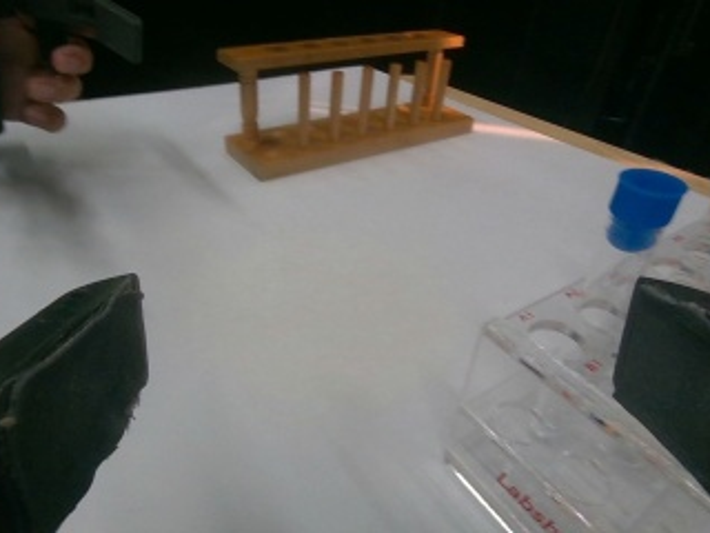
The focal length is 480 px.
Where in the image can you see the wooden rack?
(349, 105)

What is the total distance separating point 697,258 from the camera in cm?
19.4

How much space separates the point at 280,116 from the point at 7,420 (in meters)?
0.482

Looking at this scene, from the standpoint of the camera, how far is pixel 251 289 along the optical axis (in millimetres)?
266

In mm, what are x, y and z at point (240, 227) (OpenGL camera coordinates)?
(-77, 26, -318)

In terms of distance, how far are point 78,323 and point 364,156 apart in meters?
0.375

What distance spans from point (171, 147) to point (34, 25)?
0.464 feet

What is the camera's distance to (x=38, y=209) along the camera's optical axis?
1.054 ft

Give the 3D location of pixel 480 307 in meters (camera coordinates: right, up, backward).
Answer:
(0.068, -0.023, -0.268)

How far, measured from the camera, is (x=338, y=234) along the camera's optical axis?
0.319 metres

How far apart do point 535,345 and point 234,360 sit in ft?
0.448

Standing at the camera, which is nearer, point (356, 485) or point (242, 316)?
point (356, 485)

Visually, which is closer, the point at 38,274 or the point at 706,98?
the point at 38,274

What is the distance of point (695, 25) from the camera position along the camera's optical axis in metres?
1.341

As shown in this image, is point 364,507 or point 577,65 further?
point 577,65

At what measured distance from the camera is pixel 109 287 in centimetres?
7.7

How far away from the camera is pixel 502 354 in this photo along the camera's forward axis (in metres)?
0.149

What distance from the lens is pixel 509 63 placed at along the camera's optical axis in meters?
1.502
